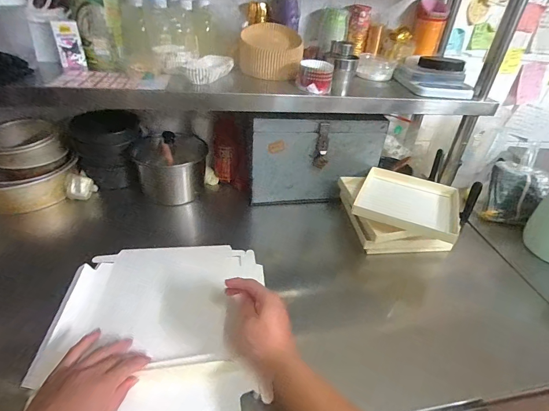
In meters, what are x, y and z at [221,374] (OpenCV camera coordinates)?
(-0.079, 0.255, 0.505)

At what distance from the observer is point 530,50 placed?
98.3cm

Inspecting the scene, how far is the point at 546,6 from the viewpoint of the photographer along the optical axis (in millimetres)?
911

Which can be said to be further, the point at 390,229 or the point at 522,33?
the point at 522,33

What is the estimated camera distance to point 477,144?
925mm

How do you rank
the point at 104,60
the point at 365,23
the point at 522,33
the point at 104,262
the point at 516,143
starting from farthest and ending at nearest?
the point at 516,143 > the point at 522,33 > the point at 365,23 > the point at 104,60 > the point at 104,262

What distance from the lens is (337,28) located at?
82.6 centimetres

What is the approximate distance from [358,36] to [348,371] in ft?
3.296

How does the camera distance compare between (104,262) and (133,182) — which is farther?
(133,182)

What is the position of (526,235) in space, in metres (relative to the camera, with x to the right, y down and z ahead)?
(0.663, 0.079, 0.816)

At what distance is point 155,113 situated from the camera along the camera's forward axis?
910 millimetres

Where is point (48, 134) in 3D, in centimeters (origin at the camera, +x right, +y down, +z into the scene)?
(-56.0, -17.7, 84.6)

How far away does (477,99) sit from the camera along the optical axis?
30.44 inches

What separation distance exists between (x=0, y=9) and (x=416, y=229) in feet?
3.102

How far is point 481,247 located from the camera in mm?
905

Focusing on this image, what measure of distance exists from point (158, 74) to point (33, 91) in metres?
0.411

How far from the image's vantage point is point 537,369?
0.797 meters

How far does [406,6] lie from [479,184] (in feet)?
1.738

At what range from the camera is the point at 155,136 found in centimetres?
92.5

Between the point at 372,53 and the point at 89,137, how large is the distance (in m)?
0.799

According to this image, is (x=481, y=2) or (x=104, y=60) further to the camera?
(x=481, y=2)

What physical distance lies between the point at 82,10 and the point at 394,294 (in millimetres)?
1107

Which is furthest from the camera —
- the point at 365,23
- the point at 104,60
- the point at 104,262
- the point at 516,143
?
the point at 516,143
